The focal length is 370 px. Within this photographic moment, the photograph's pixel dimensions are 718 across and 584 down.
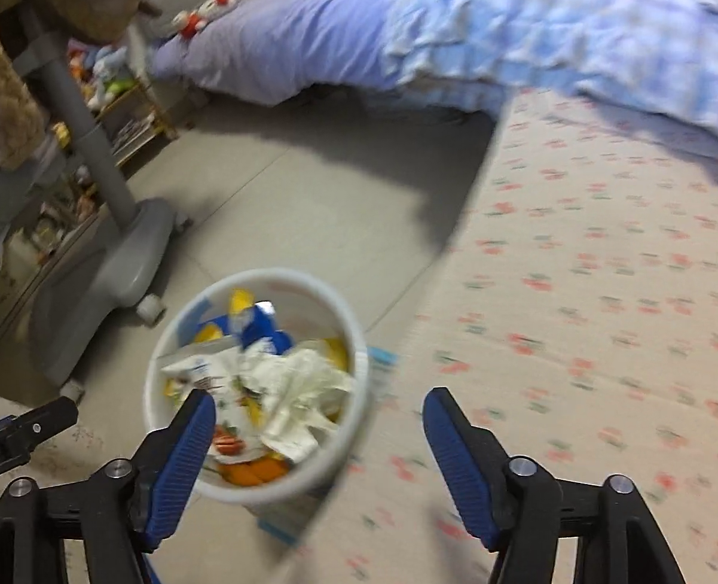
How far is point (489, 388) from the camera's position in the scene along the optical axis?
7.77 inches

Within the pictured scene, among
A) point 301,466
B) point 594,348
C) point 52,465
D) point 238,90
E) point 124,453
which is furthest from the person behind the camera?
point 238,90

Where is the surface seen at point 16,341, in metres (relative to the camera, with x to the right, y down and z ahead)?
(-1.273, 0.183, 0.924)

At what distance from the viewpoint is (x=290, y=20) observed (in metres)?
0.640

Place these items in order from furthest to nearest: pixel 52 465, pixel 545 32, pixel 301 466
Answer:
pixel 52 465 → pixel 545 32 → pixel 301 466

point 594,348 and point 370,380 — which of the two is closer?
point 594,348

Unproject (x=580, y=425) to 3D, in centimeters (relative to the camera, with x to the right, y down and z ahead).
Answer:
(12.6, 7.2, 16.9)

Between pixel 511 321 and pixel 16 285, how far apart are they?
1713mm

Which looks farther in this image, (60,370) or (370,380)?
(60,370)

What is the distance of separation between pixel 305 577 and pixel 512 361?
17.2 centimetres

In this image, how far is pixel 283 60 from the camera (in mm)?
738

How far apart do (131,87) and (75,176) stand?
0.439m

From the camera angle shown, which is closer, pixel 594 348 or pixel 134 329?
pixel 594 348

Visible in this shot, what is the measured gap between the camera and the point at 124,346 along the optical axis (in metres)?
0.746

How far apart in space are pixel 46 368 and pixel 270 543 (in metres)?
0.693

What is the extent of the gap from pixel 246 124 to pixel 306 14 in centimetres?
66.1

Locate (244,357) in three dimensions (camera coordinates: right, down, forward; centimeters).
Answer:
(-8.5, 4.9, 26.2)

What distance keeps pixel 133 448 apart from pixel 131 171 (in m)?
1.274

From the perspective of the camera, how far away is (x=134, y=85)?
3.664 ft

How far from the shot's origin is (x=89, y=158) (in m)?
0.653

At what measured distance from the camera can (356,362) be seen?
23.9cm

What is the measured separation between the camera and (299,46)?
0.659m

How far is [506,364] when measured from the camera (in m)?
0.202
